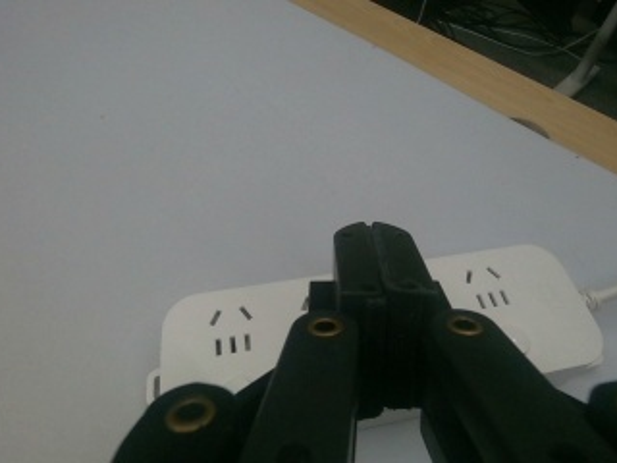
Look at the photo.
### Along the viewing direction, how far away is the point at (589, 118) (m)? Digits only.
0.344

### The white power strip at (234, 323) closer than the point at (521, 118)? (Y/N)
Y.

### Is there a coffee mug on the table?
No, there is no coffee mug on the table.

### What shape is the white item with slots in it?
Long rounded rectangle

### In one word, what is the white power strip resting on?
Table

